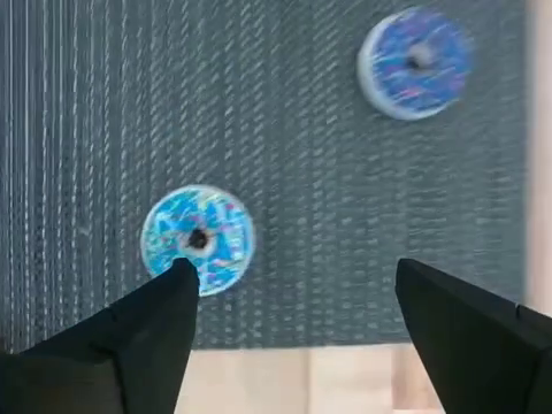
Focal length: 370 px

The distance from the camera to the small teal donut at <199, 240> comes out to 0.156 m.
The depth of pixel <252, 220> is 0.175 m.
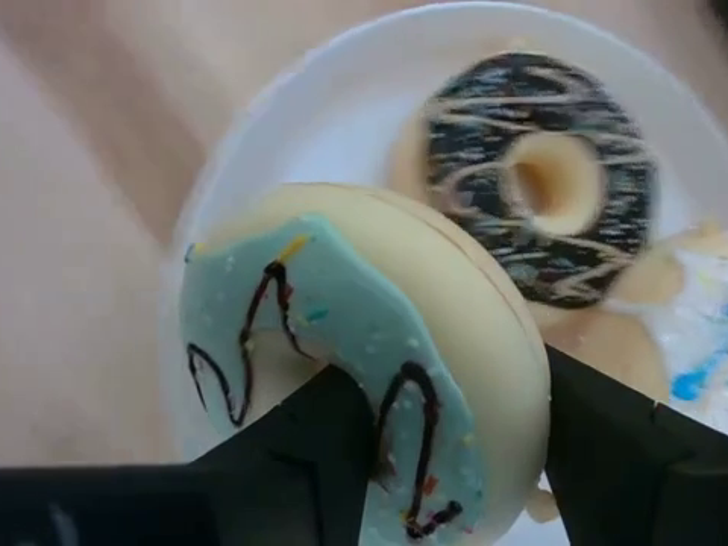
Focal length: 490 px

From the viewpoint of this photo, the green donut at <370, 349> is 0.079 m away.
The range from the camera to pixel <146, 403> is 0.141 m.
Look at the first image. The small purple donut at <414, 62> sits 0.168 m from the camera.
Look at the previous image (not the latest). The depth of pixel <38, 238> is 0.162 m.
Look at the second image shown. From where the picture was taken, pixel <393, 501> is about 0.084 m away.
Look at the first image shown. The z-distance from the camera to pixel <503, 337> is 0.068 m.
